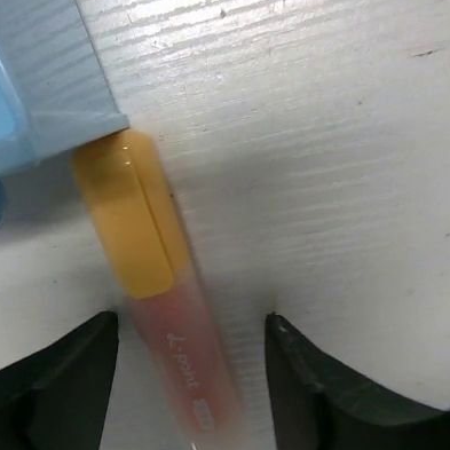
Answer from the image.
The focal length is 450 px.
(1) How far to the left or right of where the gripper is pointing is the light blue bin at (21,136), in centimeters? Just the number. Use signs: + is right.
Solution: -2.0
